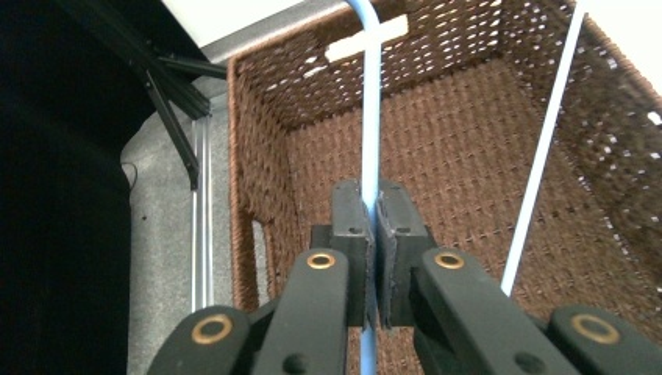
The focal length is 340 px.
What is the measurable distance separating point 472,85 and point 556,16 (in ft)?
0.368

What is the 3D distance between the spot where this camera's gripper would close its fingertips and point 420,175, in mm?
231

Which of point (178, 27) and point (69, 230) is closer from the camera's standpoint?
point (69, 230)

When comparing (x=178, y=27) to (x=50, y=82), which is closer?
(x=50, y=82)

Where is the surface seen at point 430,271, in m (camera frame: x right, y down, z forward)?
(0.020, 0.017, 0.069)

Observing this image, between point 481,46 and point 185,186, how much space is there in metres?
1.164

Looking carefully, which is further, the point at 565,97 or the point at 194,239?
the point at 194,239

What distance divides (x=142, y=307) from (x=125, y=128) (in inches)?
26.75

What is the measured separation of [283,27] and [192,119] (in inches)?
21.27

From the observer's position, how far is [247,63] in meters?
0.315

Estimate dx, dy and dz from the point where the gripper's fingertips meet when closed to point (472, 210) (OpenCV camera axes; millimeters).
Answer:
(116, 13, 188)

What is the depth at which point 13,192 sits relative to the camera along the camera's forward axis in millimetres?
836

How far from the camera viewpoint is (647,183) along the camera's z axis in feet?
0.686

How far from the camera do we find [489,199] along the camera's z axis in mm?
301

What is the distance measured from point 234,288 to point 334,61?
23.1 centimetres

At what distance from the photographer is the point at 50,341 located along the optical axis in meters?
0.805

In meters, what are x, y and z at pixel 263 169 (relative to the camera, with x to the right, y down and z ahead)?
(-0.061, -0.016, 0.305)

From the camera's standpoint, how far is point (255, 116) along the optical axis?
320 mm

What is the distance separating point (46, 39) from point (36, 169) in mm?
350

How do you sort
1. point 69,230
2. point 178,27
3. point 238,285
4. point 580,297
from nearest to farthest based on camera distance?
point 238,285 < point 580,297 < point 69,230 < point 178,27

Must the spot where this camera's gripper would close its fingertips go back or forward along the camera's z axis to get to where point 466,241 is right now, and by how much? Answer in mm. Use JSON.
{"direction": "forward", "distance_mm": 179}

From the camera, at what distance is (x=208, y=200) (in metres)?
1.205

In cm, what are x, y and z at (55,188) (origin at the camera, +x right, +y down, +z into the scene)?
(-79.3, 0.2, 96.5)

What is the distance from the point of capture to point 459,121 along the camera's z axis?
1.112ft

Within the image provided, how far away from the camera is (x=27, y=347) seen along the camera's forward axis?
29.56 inches

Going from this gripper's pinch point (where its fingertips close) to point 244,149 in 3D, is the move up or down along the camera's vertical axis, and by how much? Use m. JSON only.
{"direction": "up", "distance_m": 0.039}

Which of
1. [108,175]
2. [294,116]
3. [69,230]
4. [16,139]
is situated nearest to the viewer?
[294,116]
